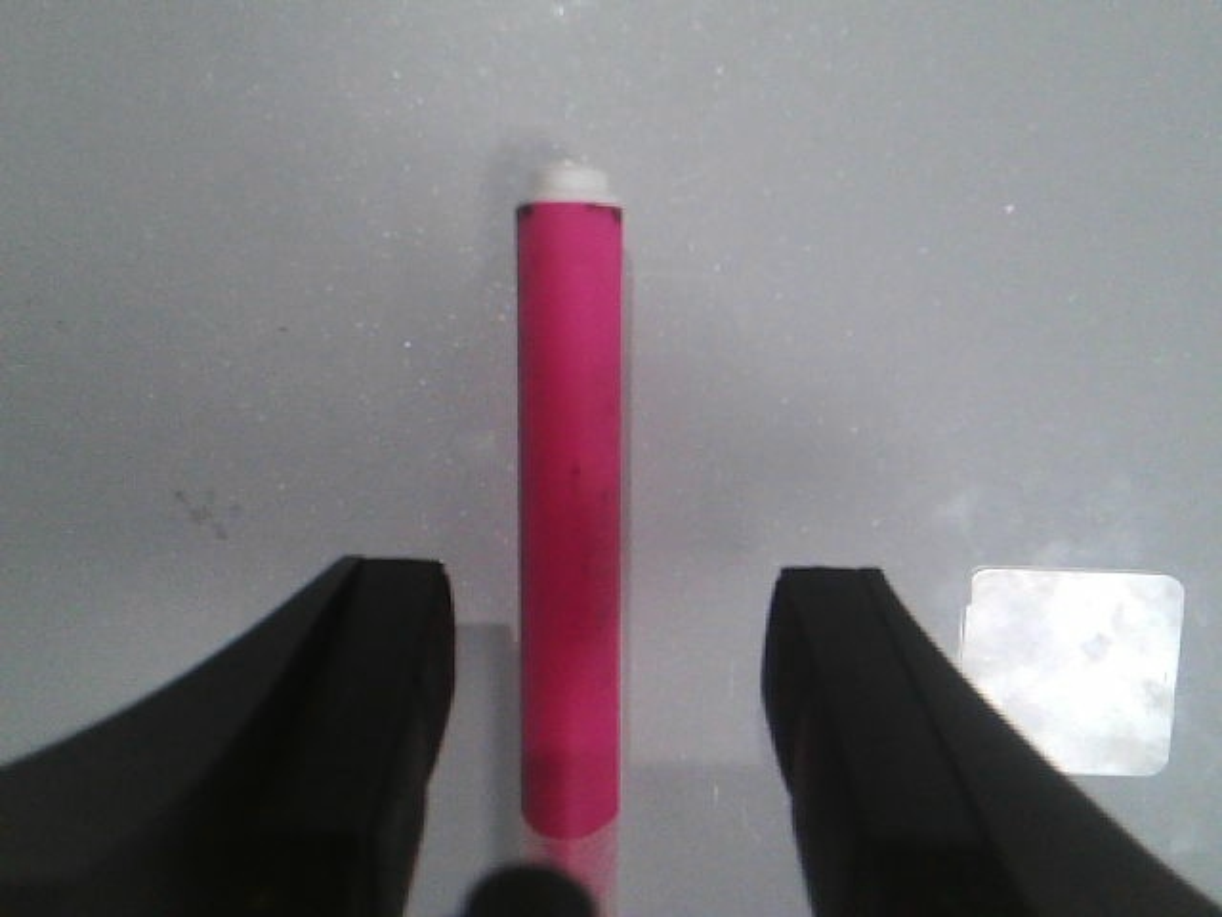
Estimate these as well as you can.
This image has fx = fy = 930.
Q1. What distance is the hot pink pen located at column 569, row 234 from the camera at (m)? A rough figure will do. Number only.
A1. 0.12

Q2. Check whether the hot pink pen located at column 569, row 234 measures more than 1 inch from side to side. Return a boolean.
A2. false

